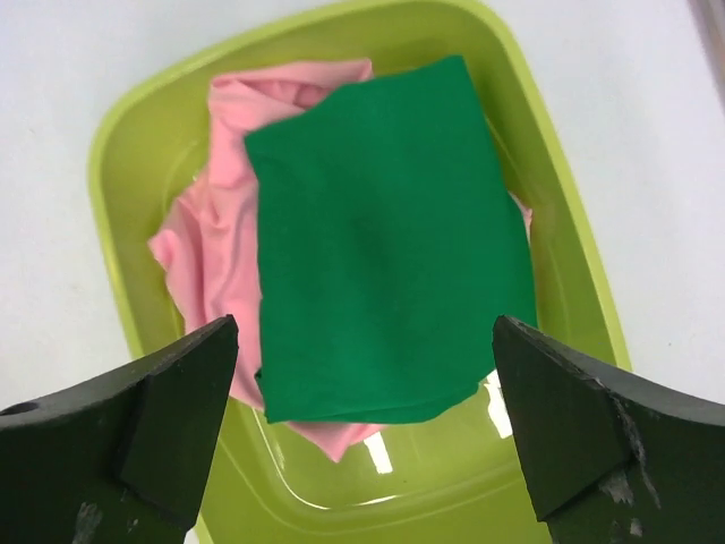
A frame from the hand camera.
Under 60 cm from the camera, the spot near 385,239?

Yes.

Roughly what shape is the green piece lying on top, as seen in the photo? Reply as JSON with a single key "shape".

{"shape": "roughly rectangular"}

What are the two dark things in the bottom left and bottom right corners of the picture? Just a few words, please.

The gripper's fingers

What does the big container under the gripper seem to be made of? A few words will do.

Smooth, shiny plastic

